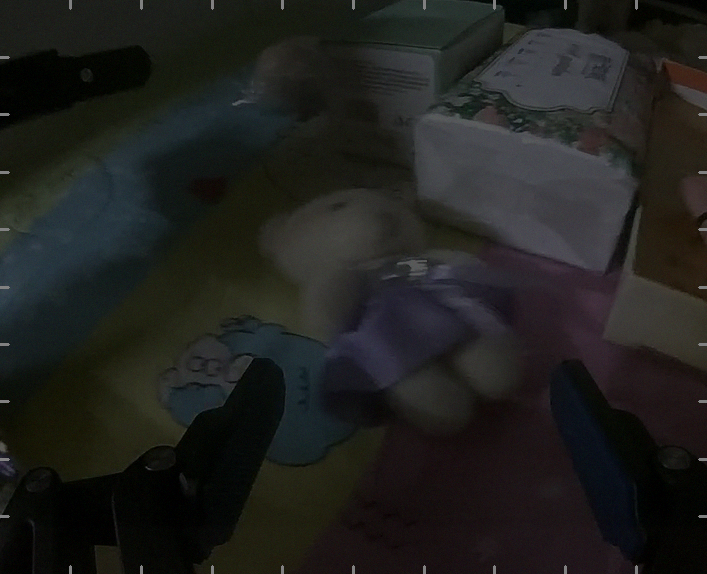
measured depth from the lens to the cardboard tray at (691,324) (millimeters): 112
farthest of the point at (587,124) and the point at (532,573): point at (587,124)
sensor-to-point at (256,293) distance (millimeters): 183
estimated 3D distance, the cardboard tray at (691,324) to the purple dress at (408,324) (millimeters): 88
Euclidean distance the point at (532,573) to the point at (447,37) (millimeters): 203
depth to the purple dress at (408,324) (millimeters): 125
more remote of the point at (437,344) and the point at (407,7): point at (407,7)
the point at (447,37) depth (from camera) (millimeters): 175
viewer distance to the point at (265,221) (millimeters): 210
